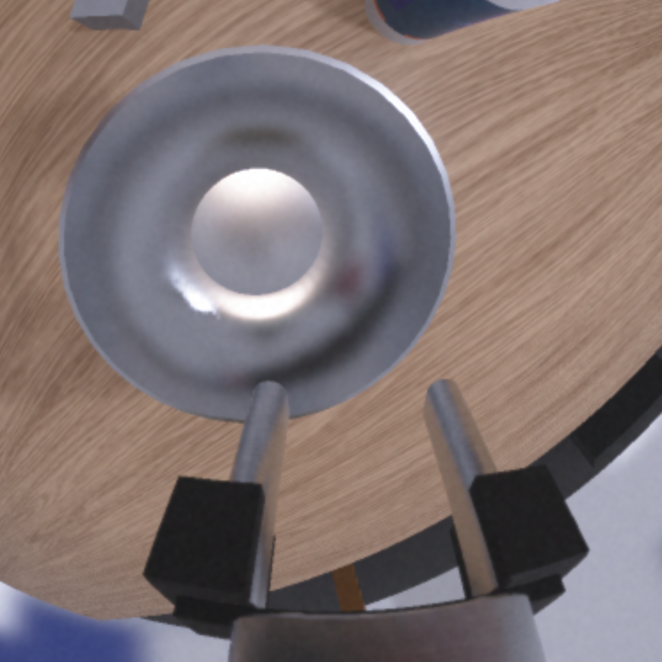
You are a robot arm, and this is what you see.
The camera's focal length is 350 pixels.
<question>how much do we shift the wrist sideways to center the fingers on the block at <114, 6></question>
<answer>104 mm to the left.</answer>
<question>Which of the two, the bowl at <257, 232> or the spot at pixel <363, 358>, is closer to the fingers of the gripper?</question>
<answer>The spot at pixel <363, 358>.</answer>
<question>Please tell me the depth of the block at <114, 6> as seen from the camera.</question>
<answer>Approximately 85 mm.</answer>
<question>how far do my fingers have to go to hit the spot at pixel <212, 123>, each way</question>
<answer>65 mm to the left, then 110 mm up, then 57 mm forward.</answer>
